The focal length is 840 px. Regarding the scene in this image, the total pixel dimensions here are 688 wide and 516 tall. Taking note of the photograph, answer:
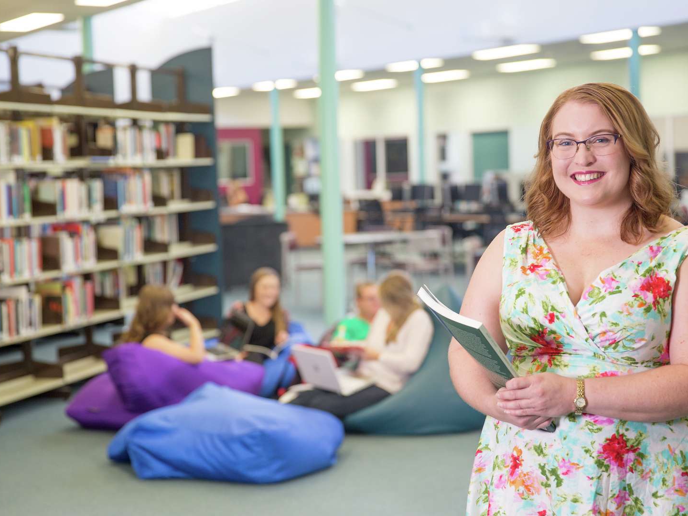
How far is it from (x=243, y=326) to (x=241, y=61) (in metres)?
9.35

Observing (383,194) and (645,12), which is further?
(383,194)

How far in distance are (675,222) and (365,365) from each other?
359cm

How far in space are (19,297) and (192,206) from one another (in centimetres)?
207

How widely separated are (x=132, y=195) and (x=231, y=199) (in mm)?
10160

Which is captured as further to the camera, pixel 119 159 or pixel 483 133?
pixel 483 133

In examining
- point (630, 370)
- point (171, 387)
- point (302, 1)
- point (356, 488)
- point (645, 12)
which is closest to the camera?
point (630, 370)

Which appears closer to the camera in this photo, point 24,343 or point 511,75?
point 24,343

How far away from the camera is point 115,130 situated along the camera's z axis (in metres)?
6.61

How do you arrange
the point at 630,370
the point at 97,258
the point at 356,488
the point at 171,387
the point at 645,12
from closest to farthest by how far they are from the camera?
the point at 630,370 < the point at 356,488 < the point at 171,387 < the point at 97,258 < the point at 645,12

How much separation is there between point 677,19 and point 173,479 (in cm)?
817

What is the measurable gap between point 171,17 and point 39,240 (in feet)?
27.1

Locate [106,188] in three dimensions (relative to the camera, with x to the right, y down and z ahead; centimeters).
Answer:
(-184, -54, 649)

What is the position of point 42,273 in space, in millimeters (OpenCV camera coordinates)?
(-2069, 103, 5745)

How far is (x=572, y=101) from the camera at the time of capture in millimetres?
1570

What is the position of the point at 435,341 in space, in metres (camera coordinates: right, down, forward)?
(0.53, 0.48, 4.85)

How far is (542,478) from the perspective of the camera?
1559 mm

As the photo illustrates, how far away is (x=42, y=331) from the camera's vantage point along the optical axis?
5717 mm

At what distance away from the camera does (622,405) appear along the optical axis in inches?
57.4

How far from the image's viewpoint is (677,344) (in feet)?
4.89

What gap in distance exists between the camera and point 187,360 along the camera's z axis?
16.8 feet

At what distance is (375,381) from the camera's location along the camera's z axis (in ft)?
16.2

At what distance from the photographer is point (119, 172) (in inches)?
267
